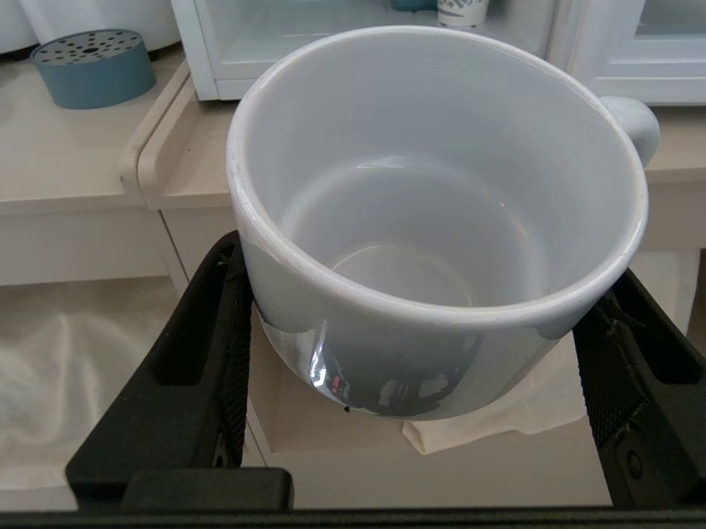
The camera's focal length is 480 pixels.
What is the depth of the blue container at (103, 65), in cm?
49.8
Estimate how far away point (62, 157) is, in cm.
44.4
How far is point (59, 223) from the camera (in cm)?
41.6
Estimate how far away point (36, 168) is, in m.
0.432
